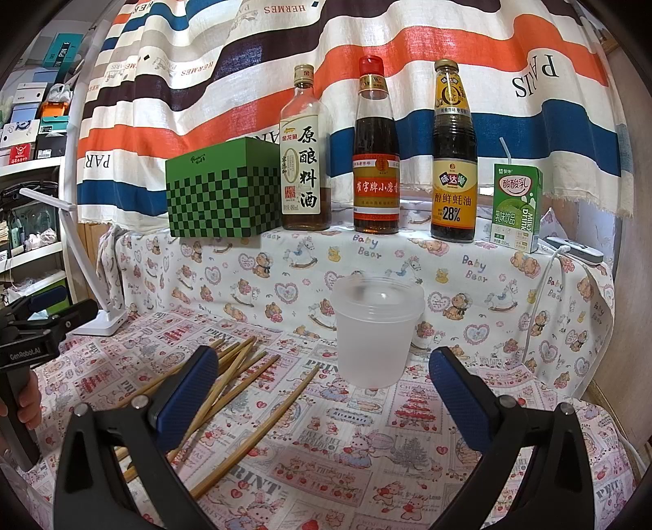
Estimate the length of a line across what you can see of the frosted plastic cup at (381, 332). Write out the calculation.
True size ≈ 7.5 cm
Endpoints: (336, 328), (411, 336)
Apparent size = √((411 - 336)² + (336 - 328)²) = 75 px
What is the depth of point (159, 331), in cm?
33.9
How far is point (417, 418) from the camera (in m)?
0.200
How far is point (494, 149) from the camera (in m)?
0.255
